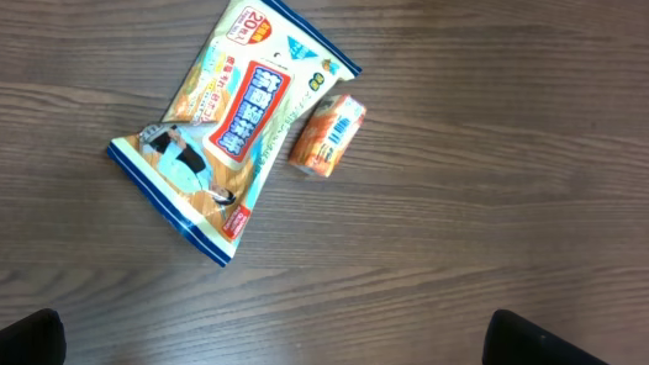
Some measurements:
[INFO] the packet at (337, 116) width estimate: 4.2cm.
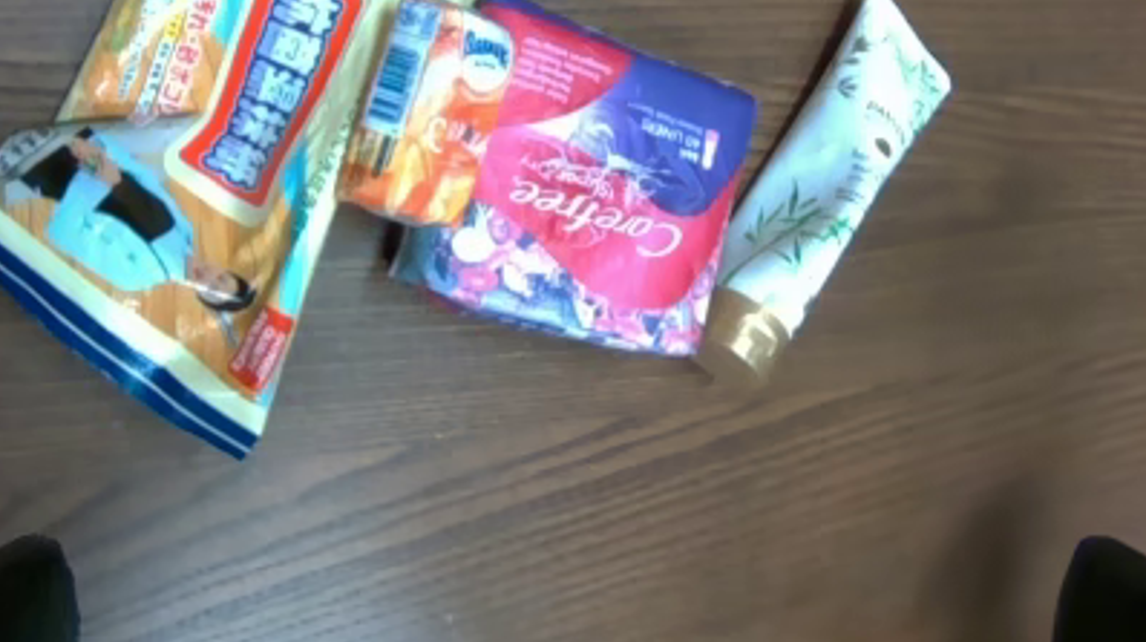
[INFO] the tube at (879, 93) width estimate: 5.2cm.
